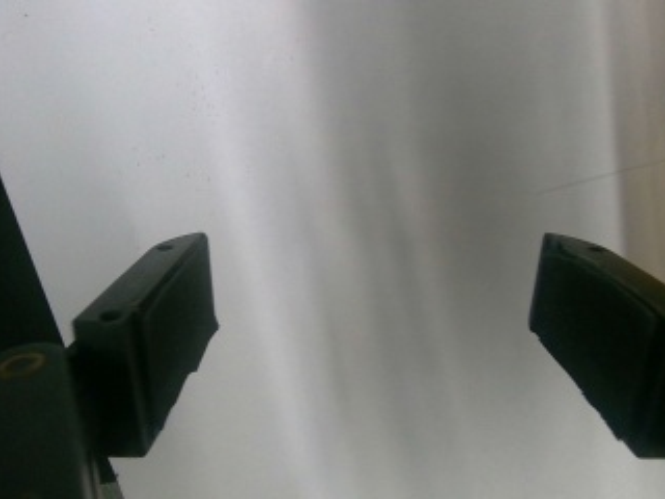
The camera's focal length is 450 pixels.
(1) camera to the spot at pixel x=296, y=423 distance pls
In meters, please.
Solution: 0.204
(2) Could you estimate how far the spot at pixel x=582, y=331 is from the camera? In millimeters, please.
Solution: 88
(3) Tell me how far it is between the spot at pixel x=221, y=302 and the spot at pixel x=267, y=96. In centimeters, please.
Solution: 8.6
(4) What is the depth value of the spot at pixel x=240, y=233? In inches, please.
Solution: 7.3
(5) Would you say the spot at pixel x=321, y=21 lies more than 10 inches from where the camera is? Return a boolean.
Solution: false
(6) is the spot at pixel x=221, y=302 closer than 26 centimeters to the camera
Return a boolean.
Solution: true
